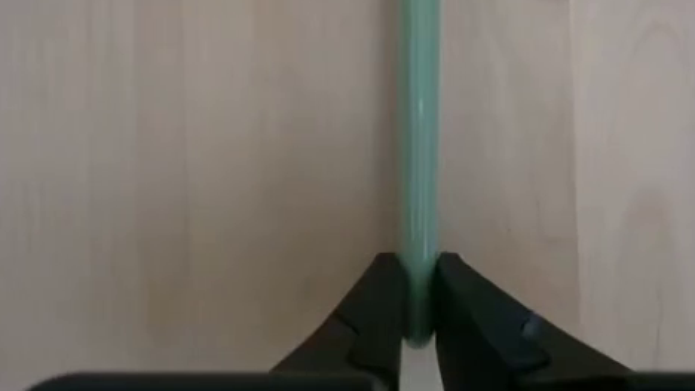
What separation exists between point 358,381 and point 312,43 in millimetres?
91

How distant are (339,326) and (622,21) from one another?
4.12 inches

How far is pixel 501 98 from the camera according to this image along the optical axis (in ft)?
0.377

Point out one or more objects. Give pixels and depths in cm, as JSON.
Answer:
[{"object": "green-handled utensil", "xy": [416, 98], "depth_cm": 11.1}]

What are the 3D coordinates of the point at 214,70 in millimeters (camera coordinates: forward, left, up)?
(110, 30, 28)

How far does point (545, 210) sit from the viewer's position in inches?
4.60

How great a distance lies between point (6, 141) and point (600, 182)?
0.455 ft

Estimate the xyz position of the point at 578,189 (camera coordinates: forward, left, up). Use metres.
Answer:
(0.117, -0.058, 0.001)

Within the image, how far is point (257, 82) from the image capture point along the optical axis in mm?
111

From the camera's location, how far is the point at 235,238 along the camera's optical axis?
112 millimetres

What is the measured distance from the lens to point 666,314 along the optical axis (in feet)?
0.394

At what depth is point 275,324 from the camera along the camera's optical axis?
113 mm

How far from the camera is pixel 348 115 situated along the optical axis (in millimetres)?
112

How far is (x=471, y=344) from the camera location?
0.072 m
